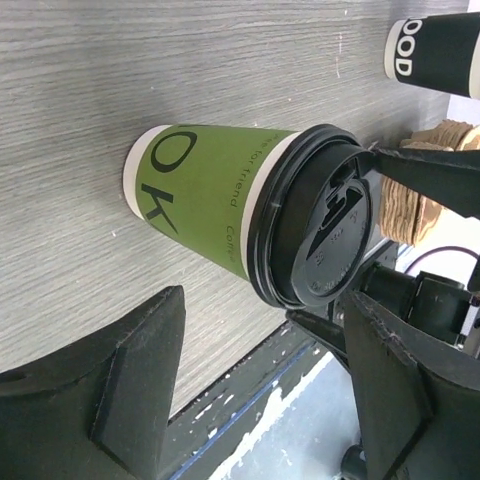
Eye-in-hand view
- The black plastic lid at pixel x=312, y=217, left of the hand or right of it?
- Right.
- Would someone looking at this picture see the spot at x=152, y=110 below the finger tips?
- No.
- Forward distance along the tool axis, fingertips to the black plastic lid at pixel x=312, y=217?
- 38 mm.
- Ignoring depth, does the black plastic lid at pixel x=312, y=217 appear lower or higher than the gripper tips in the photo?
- Higher.
